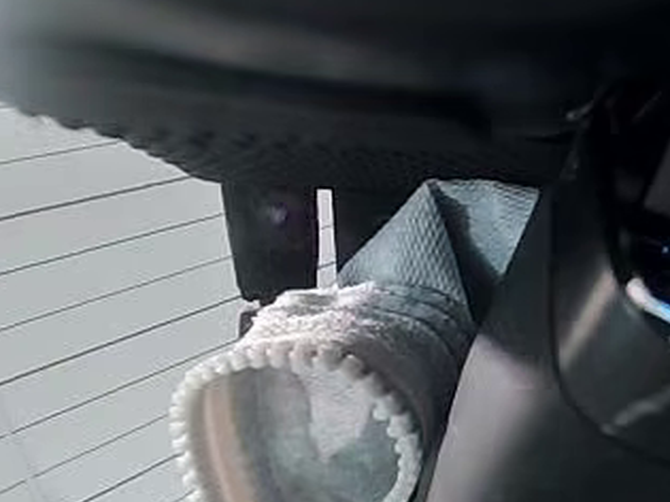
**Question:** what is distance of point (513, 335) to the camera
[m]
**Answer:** approx. 0.065 meters

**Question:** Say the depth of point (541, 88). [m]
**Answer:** approx. 0.060 meters

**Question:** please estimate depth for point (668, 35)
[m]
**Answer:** approx. 0.055 meters

